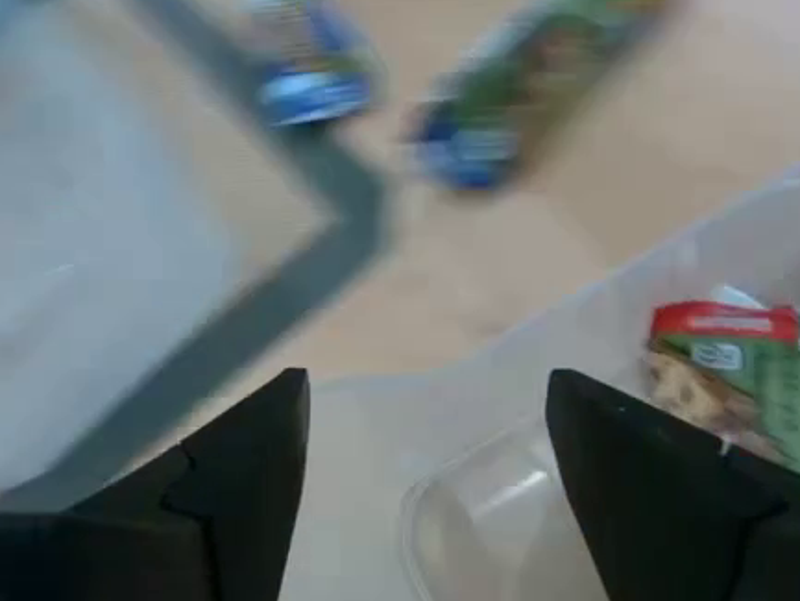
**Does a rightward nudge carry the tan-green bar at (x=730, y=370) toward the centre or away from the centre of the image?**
Away from the centre.

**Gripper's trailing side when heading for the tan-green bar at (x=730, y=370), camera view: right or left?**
Left.

